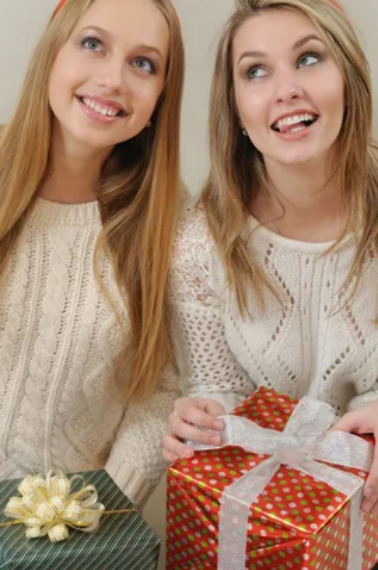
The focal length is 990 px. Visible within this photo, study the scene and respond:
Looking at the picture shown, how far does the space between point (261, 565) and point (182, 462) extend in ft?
0.61

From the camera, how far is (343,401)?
183cm

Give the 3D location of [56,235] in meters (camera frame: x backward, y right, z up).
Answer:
(-1.72, -0.23, 0.09)

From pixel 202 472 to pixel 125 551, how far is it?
16 centimetres

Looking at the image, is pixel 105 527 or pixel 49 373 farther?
pixel 49 373

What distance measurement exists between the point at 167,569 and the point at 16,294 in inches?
20.7

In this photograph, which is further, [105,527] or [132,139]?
[132,139]

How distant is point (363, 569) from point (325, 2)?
2.94 ft

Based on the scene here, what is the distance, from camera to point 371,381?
5.80 feet

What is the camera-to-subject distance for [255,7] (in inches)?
65.2

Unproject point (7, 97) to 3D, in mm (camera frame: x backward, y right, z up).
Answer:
(-2064, -383, 396)

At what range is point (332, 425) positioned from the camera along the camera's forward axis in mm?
1535

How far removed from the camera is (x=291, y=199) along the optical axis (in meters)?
1.73

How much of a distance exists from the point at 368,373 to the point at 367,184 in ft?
1.09

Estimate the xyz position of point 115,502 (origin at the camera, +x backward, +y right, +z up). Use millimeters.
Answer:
(-1509, -112, -330)

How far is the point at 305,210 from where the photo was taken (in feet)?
5.69

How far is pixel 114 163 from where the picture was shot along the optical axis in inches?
71.0

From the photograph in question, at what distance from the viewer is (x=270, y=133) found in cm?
162

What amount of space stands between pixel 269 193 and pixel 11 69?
25.5 inches

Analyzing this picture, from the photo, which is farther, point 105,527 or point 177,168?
point 177,168

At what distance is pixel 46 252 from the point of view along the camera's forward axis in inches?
67.7
